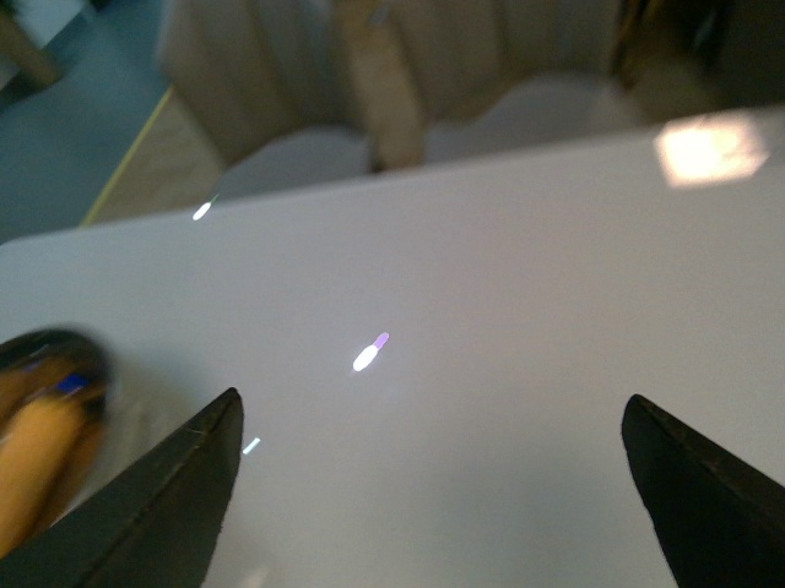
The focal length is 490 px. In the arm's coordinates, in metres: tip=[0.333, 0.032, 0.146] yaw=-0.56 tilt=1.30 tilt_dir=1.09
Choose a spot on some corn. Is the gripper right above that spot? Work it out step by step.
Corn: at (31, 471)
Going straight down, the gripper lands: below the picture
Error right in the picture ≈ -0.381 m
Error up in the picture ≈ 0.120 m
Picture right, in the arm's axes = (cos(yaw), sin(yaw)) = (cos(-0.56), sin(-0.56)) = (0.847, -0.531)
Picture up, in the arm's axes = (-sin(yaw), cos(yaw)) = (0.531, 0.847)
Move = error right × picture right + error up × picture up = -0.381 × (0.847, -0.531) + 0.120 × (0.531, 0.847) = (-0.259, 0.304) m
Goal = tip + move = (0.333, 0.032) + (-0.259, 0.304) = (0.074, 0.336) m
Distance to move = √((-0.259)² + 0.304²) = 0.399 m
Lined up (within 0.02 m)? 0.399 ≥ 0.02, so no
